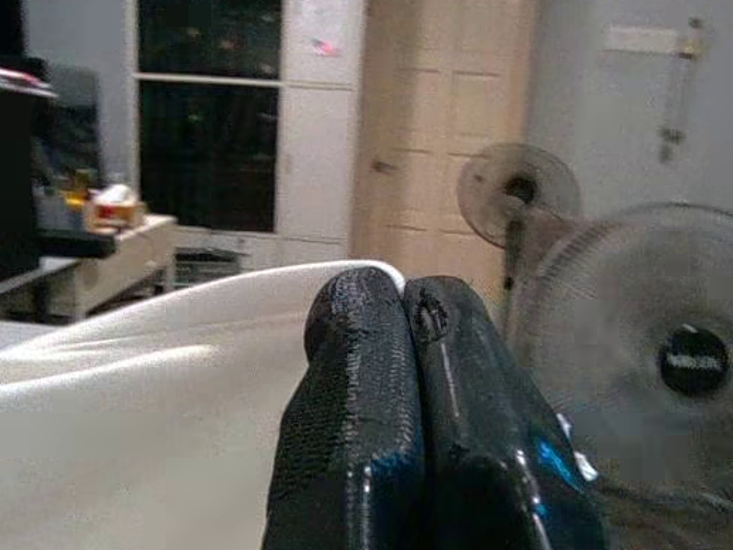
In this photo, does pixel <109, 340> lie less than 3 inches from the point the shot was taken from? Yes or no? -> no
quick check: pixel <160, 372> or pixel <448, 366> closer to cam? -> pixel <448, 366>
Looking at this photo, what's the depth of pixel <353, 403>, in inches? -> 2.5
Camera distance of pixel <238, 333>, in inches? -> 4.6
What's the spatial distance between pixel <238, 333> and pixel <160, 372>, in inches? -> 0.7
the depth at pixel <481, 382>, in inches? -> 2.6
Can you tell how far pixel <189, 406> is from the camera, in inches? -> 4.6
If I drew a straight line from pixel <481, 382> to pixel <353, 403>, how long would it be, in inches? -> 0.6
